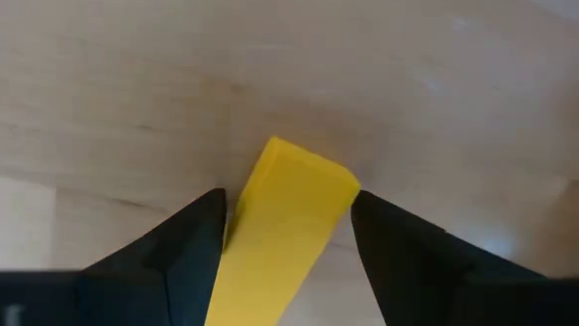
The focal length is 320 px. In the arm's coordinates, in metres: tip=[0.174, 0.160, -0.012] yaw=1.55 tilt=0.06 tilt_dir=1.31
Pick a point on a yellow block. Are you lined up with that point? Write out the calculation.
Yellow block: pixel (287, 227)
Spot straight below the gripper: (291, 199)
Error right in the picture: about -0.004 m
Error up in the picture: about -0.001 m
Picture right, in the arm's axes = (cos(yaw), sin(yaw)) = (cos(1.55), sin(1.55)) = (0.021, 1.000)
Picture up, in the arm's axes = (-sin(yaw), cos(yaw)) = (-1.000, 0.021)
Move = error right * picture right + error up * picture up = -0.004 * (0.021, 1.000) + (-0.001) * (-1.000, 0.021) = (0.001, -0.004) m
Target = tip + move = (0.174, 0.160) + (0.001, -0.004) = (0.175, 0.156) m
Length of the move = sqrt(0.001^2 + (-0.004)^2) = 0.004 m
Lined up (within 0.02 m)? 0.004 < 0.02, so yes
